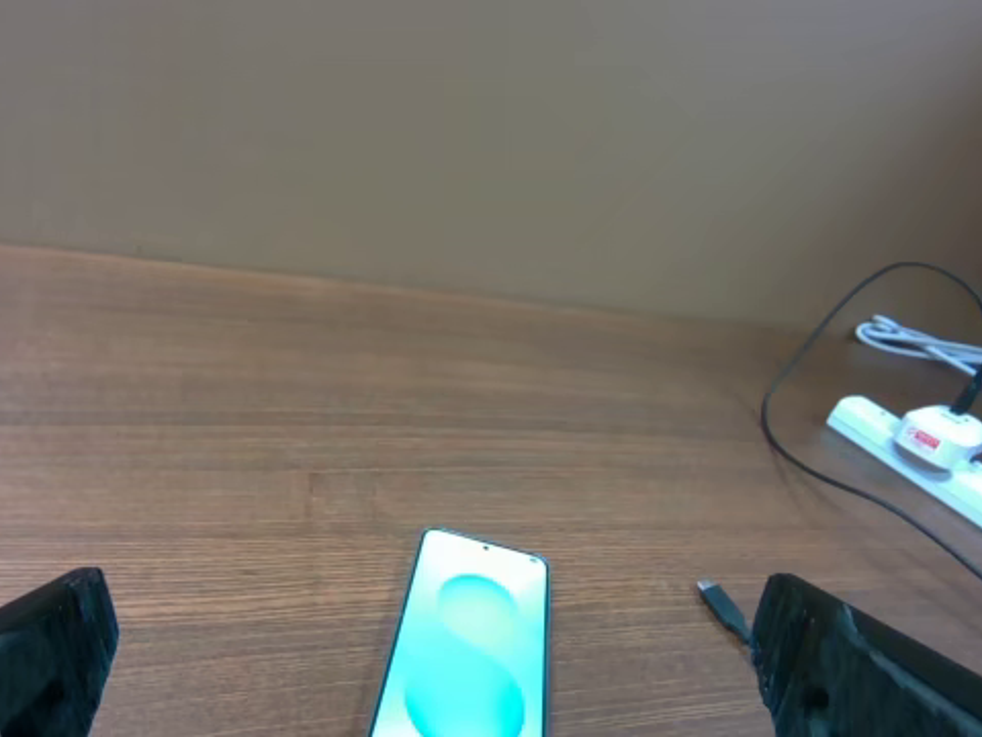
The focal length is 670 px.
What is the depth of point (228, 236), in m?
0.587
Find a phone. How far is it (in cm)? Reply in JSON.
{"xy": [465, 686], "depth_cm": 27.6}
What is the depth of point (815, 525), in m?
0.450
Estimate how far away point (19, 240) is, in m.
0.547
